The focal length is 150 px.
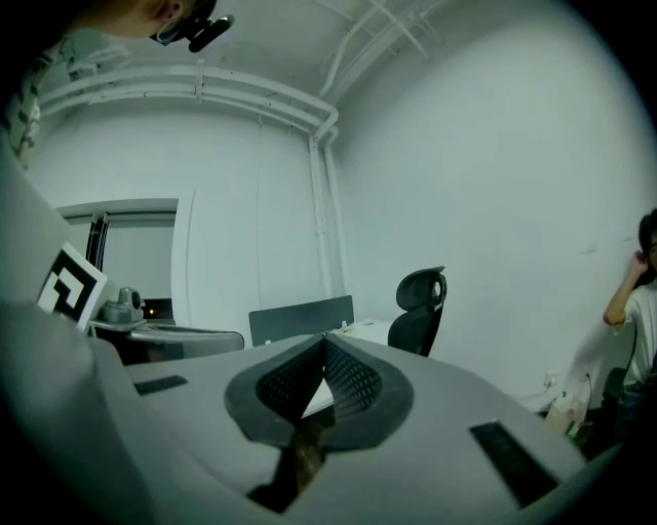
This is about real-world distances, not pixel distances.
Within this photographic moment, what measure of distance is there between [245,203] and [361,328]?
128.9 centimetres

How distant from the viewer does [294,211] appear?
1280 millimetres

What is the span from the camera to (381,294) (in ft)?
4.11

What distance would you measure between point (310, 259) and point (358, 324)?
0.67m

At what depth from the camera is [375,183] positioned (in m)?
1.30

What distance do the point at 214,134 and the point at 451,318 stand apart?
2332 millimetres

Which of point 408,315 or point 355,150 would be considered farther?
point 355,150

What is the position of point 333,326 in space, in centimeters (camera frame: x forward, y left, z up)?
(112.8, -5.1, -50.6)

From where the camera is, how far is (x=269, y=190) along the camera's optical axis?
118.7 centimetres

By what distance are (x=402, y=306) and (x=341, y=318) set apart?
71.4 centimetres

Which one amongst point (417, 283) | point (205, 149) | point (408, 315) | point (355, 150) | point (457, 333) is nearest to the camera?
point (408, 315)

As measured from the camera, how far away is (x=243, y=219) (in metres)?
1.04

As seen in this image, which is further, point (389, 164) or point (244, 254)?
point (389, 164)

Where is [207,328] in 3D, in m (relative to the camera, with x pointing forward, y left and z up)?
(0.784, 0.737, -0.427)

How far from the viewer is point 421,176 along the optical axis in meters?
0.96

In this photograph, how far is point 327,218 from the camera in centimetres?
144.8

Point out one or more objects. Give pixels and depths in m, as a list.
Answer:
- black high-back office chair [419, 307]: 0.536 m

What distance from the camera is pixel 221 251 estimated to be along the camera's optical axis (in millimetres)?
919
